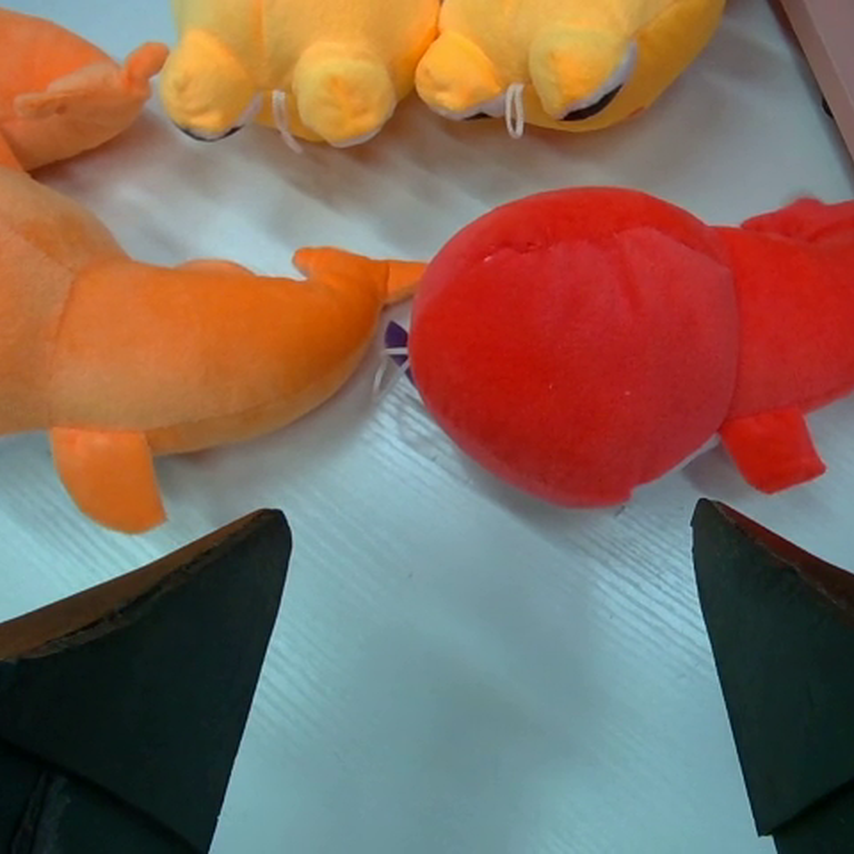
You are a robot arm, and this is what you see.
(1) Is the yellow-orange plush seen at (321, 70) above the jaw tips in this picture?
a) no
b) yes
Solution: b
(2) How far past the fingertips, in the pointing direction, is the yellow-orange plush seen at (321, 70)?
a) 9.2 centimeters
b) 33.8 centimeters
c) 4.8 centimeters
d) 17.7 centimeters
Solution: d
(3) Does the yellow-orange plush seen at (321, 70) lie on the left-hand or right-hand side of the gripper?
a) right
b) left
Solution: b
